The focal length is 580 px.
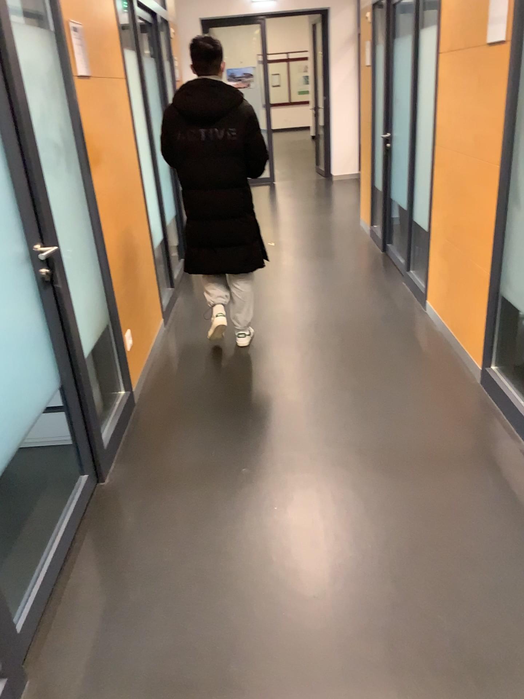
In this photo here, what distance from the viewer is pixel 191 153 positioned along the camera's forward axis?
317 cm

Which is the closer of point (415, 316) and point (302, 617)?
point (302, 617)

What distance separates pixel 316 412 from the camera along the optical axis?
2.86 metres

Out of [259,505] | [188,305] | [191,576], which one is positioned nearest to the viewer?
[191,576]

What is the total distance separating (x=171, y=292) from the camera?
470cm

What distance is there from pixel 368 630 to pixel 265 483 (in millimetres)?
792

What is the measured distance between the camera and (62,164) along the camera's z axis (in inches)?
87.8

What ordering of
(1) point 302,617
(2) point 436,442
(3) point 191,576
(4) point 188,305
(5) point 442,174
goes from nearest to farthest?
(1) point 302,617 < (3) point 191,576 < (2) point 436,442 < (5) point 442,174 < (4) point 188,305

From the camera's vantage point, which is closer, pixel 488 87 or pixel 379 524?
pixel 379 524

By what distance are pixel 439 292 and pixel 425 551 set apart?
209 cm

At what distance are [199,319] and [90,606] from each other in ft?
8.18

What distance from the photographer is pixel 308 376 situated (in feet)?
10.5

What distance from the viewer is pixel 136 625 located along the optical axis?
5.82 ft

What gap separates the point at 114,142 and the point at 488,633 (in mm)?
2582

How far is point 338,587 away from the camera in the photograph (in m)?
1.85

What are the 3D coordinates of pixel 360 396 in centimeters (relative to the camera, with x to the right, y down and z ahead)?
(51, 28, 298)

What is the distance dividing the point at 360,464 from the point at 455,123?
1.94 m

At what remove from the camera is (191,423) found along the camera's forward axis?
286 centimetres

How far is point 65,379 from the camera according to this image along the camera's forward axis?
2.13 m

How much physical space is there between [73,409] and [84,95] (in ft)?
4.57

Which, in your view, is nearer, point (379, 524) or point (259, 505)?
point (379, 524)

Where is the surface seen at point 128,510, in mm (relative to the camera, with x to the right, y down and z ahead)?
(-521, 663, 2279)

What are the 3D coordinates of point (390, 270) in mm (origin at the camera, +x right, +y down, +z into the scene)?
(1087, -600, 4863)
